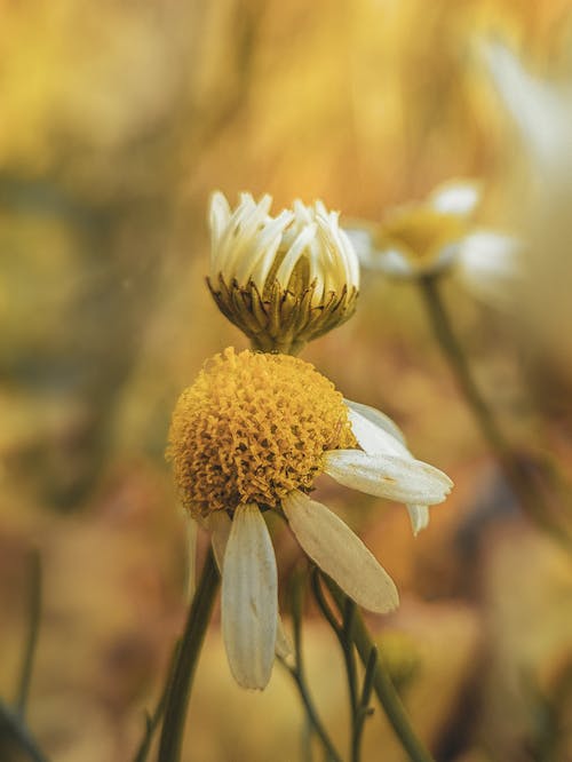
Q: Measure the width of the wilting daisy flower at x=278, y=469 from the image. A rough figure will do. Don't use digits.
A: two centimetres
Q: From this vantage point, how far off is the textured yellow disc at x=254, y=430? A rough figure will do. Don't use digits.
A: eight centimetres
